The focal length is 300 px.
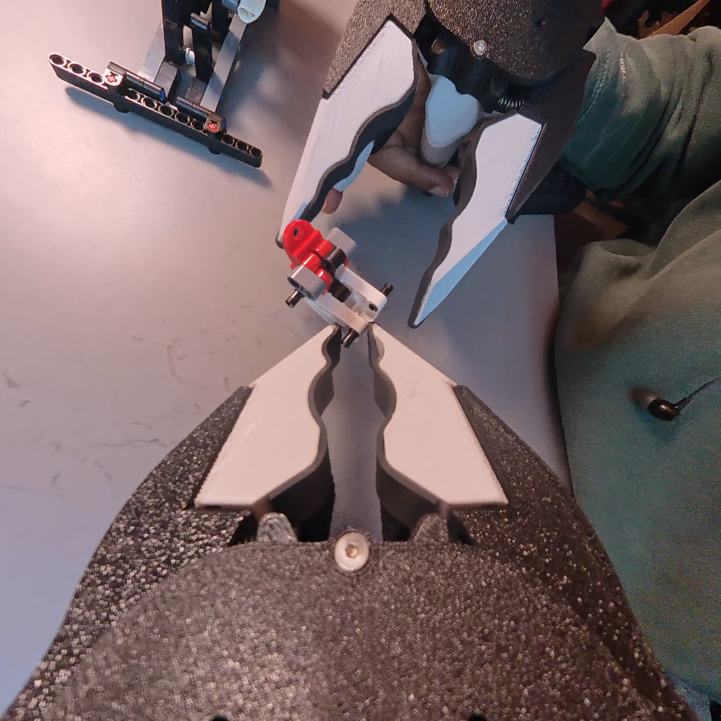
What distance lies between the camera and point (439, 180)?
0.198 meters

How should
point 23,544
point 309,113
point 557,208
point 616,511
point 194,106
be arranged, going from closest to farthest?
point 23,544, point 194,106, point 616,511, point 309,113, point 557,208

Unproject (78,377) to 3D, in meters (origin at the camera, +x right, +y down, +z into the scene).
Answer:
(-0.125, 0.008, 0.134)

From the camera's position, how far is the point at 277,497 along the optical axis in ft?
0.212

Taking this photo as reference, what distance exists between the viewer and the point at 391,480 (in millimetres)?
71

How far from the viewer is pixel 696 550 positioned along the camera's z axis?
16.5 cm

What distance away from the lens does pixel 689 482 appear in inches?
6.74

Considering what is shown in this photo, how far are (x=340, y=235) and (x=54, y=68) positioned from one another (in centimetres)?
17.1

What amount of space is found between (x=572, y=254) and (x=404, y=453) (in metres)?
0.346

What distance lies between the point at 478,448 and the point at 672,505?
19.0 cm

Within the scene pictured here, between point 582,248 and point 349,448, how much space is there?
0.300m

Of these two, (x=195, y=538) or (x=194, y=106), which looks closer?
(x=195, y=538)

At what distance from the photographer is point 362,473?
0.174m

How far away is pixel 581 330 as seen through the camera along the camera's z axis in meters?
0.236

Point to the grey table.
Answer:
(117,312)

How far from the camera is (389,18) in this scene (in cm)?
12.8

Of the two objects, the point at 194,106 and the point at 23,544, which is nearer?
the point at 23,544

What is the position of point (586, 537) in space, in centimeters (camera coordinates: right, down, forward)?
(4.3, 3.4, 5.8)
